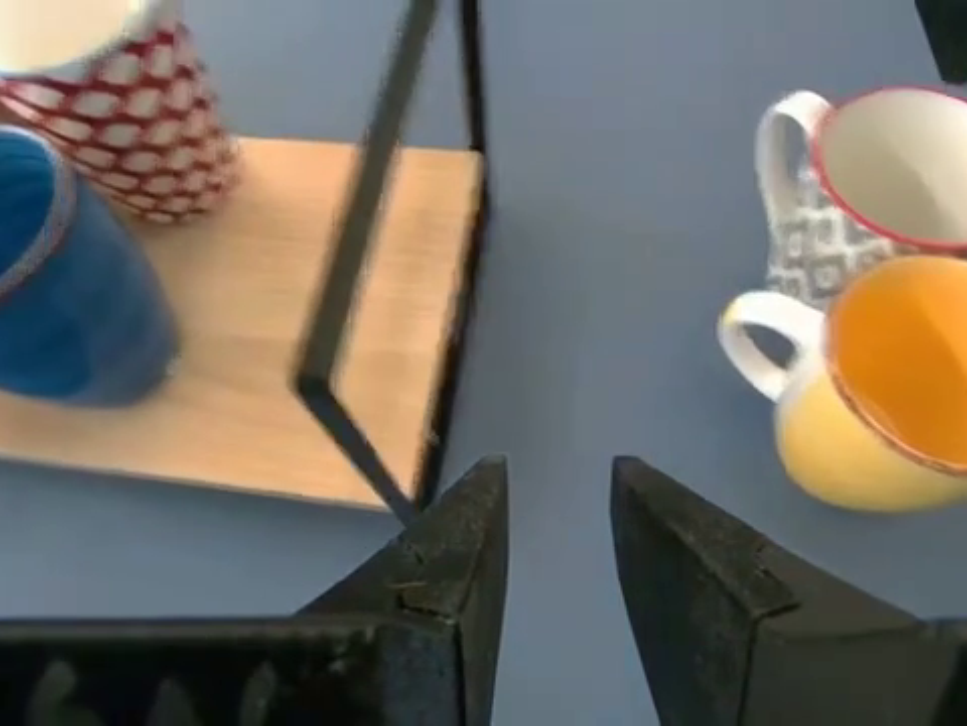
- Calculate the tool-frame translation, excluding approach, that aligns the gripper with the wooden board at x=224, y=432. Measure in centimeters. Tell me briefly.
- Shift 13.6 cm to the left and 7.2 cm down.
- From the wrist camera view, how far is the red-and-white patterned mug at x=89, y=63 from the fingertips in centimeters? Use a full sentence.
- The red-and-white patterned mug at x=89, y=63 lies roughly 25.8 cm from the fingertips.
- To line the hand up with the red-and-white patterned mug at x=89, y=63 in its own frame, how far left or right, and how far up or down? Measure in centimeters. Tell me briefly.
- Shift 16.9 cm to the left and 8.1 cm up.
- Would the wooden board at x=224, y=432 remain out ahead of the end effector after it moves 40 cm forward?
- nope
